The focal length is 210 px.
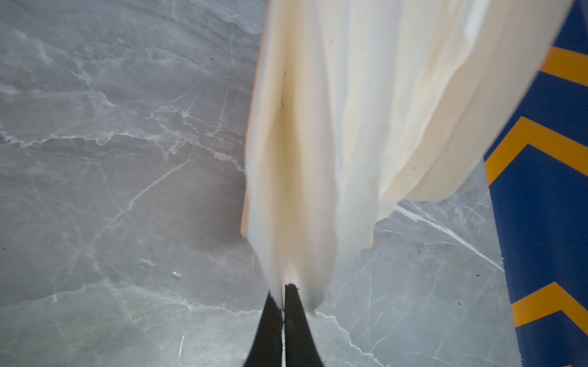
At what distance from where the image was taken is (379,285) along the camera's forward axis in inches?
6.32

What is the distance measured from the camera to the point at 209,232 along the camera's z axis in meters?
0.13

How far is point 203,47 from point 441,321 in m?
0.27

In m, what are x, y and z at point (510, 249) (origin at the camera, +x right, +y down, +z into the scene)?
(0.267, 0.081, 0.247)

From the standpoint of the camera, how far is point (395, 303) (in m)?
0.16

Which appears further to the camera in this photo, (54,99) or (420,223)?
(420,223)

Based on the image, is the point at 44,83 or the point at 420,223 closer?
the point at 44,83

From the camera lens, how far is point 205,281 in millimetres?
129

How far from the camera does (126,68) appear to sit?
0.12m

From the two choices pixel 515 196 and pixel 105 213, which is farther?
pixel 515 196

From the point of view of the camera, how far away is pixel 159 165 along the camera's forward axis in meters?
0.13

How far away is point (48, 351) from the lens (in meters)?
0.11

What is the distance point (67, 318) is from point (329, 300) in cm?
15.5

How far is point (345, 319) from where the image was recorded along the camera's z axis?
0.15m

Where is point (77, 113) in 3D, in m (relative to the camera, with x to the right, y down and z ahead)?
(-0.120, -0.034, 0.118)

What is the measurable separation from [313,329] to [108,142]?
0.569 ft

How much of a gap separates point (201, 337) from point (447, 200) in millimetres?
214
